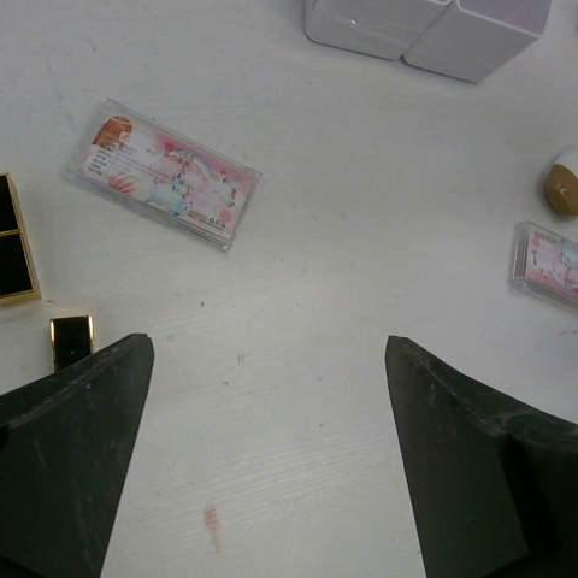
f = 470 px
the pink flat packet offset from gripper (L/R):
7.8 cm to the left.
sideways move to the black-gold lipstick:
15.8 cm to the left.
depth reading for the pink flat packet:
31.7 cm.
axial distance tip to the black-gold lipstick:
11.3 cm.
